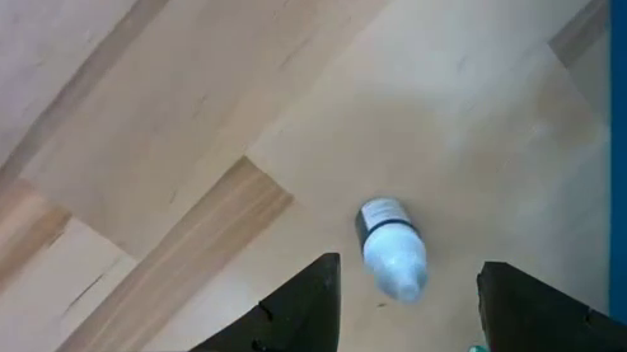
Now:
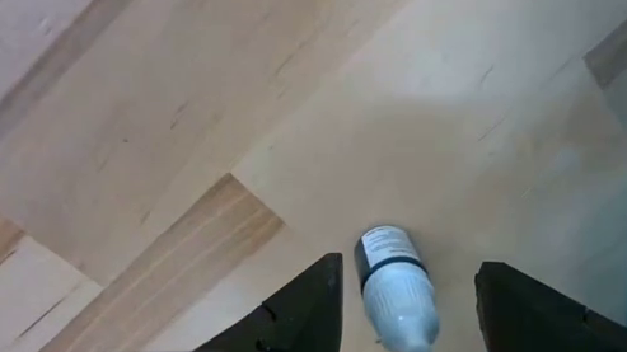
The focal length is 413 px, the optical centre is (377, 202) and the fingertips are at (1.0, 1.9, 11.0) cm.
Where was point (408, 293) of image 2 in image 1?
[400, 247]
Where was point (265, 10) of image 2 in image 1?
[271, 13]
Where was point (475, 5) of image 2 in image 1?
[449, 3]
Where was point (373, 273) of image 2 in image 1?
[371, 234]
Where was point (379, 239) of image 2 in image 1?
[376, 208]
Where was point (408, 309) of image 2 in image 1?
[401, 259]
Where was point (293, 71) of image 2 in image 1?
[295, 66]
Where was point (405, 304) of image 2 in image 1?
[397, 255]
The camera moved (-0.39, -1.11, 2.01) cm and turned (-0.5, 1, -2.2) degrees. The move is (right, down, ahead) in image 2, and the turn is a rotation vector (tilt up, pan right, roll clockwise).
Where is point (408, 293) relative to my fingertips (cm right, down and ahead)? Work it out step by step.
Match in image 1: (400, 247)
Lens distortion: small
With the camera's turn undone = (400, 247) rotated by (0.5, -1, 2.2) degrees = (391, 244)
Parallax in y = 244 - 293 = -49 px
Pixels from centre = 244 - 202 = 42 px
Depth = (focal length * move down - pixels from centre * move ahead) / parallax = (413 * (-1.11) - 42 * 2.01) / (-49) = (-458.43 - 84.42) / (-49) = -542.85 / (-49) = 11.1 cm
Right of the camera = (x - centre x) * depth / focal length = (408 - 377) * 11.1 / 413 = 0.8 cm
Down from the camera = (y - centre y) * depth / focal length = (293 - 202) * 11.1 / 413 = 2.4 cm
From the fingertips = (right, down, depth) - fingertips = (0.8, 2.4, 11.1) - (1.0, 1.9, 11.0) = (-0.2, 0.5, 0.1) cm
Between the fingers? yes
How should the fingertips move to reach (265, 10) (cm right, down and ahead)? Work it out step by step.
Match in image 1: (271, 13)
Lens distortion: small
With the camera's turn undone = (271, 13) rotated by (0.5, -1, 2.2) degrees = (270, 4)
Parallax in y = 4 - 10 = -6 px, too small to triangulate
Depth ≈ 11.9 cm
Right of the camera = (x - centre x) * depth / focal length = (265 - 377) * 11.9 / 413 = -3.2 cm
Down from the camera = (y - centre y) * depth / focal length = (10 - 202) * 11.9 / 413 = -5.5 cm
From the fingertips = (right, down, depth) - fingertips = (-3.2, -5.5, 11.9) - (1.0, 1.9, 11.0) = (-4.2, -7.4, 0.9) cm
Between the fingers? no
